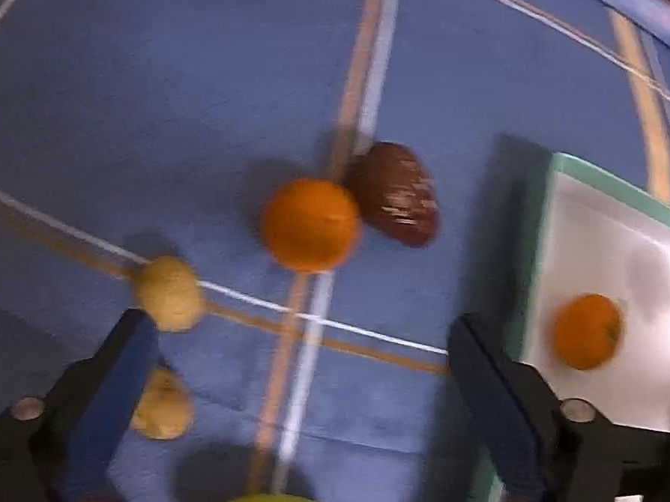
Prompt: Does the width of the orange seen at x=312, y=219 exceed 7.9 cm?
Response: No

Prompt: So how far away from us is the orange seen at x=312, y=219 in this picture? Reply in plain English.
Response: Approximately 16.1 cm.

